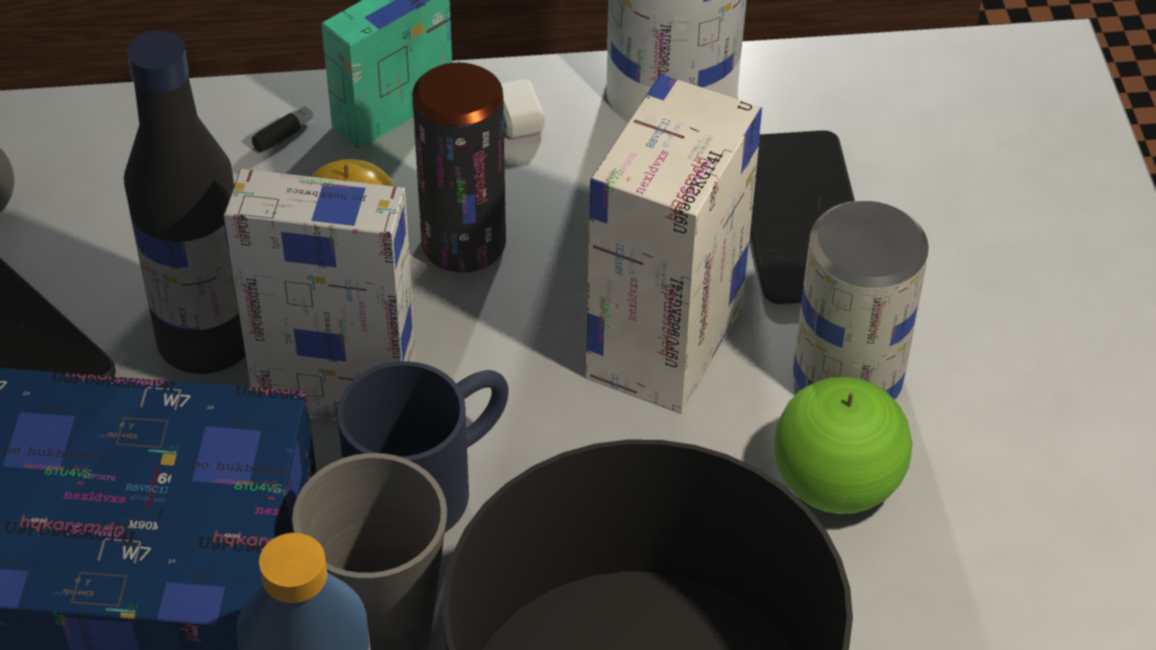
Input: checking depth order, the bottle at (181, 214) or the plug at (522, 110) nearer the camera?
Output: the bottle
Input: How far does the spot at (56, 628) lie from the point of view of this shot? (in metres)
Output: 1.12m
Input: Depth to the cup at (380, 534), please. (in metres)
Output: 1.20m
